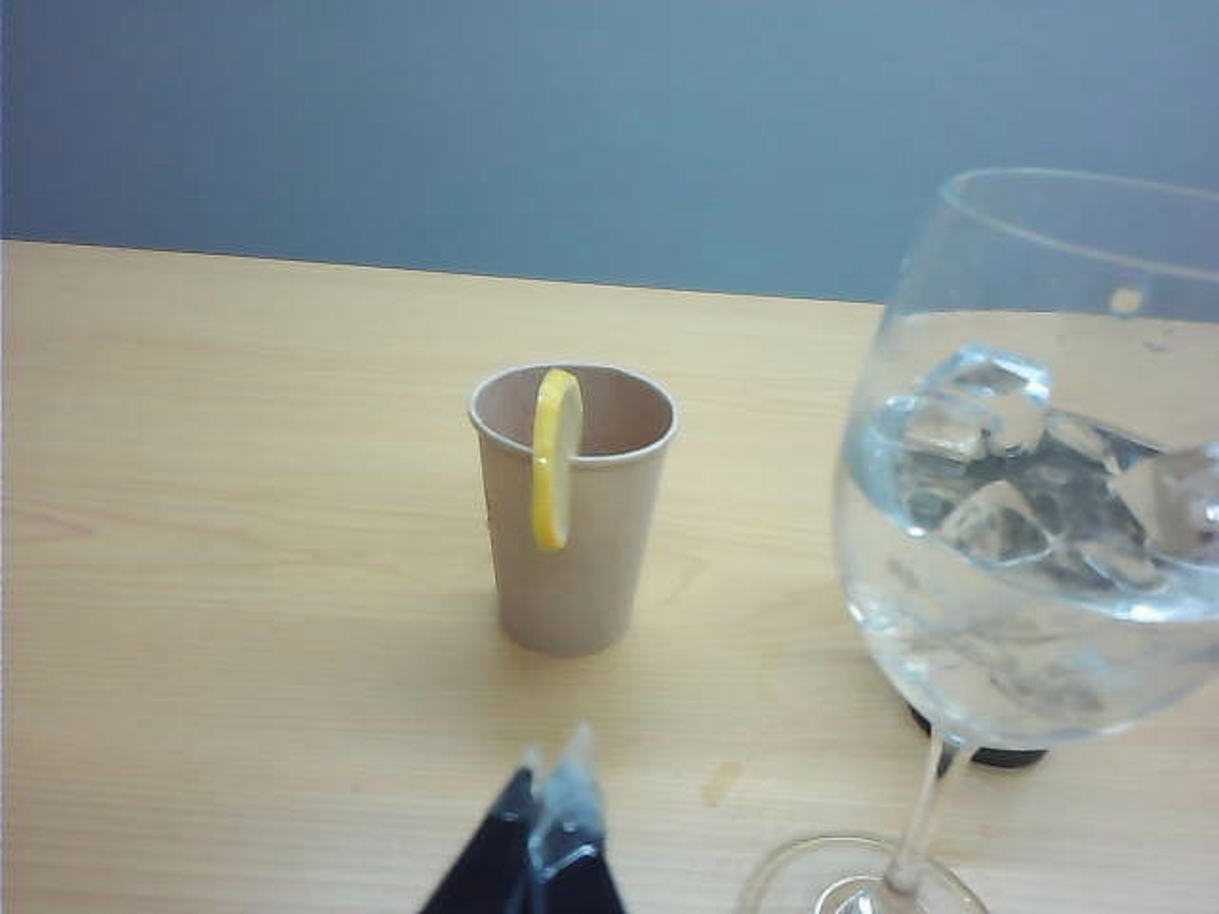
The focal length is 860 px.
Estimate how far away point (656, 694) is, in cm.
31.3
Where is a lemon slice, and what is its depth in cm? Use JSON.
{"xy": [560, 408], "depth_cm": 25.4}
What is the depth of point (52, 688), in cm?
29.5
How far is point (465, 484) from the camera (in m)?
0.426
